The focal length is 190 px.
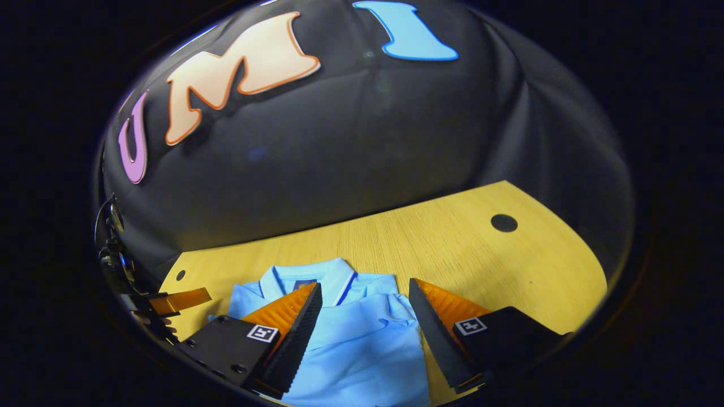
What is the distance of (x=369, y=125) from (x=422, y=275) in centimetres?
27.6

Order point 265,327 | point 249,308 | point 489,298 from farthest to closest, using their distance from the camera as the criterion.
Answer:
point 249,308 → point 489,298 → point 265,327

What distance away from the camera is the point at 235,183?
0.282 meters

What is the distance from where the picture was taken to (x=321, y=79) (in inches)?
8.52

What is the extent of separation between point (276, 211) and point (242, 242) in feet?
0.495

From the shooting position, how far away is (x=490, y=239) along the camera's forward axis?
9.33 inches

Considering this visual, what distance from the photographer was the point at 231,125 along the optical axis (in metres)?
0.220

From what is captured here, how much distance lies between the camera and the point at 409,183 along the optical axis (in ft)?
1.156

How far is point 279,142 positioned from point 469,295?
0.380m

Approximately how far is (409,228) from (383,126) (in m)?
0.206

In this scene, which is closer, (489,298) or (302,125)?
(489,298)

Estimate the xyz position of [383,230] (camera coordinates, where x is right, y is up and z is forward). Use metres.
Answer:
(0.038, -0.046, 0.323)

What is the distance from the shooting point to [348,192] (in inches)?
13.35

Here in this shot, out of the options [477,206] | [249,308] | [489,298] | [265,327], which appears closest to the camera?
[265,327]

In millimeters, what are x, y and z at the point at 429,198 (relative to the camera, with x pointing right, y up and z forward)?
(150, 25, 384)

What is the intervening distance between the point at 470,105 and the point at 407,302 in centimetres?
42.8

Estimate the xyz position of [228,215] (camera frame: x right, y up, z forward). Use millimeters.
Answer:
(-290, -19, 315)

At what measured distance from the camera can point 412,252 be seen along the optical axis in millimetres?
262

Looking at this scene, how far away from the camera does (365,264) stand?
262mm

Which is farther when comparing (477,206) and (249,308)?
(477,206)

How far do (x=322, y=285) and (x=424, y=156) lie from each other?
31.0 cm

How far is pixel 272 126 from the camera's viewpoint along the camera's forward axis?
243 millimetres

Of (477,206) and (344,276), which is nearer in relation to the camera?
(344,276)
